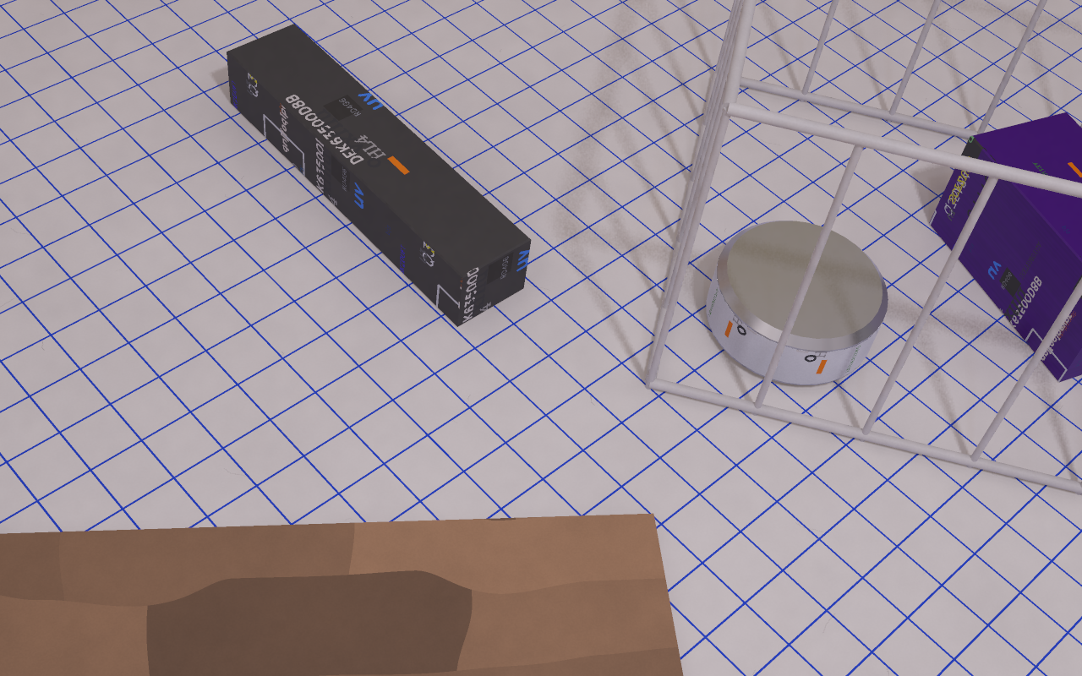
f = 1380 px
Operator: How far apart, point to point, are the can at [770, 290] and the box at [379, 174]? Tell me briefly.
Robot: Around 200 millimetres.
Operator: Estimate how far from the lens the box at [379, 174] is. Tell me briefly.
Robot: Its depth is about 679 millimetres.
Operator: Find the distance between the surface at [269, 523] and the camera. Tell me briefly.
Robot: Approximately 590 millimetres.
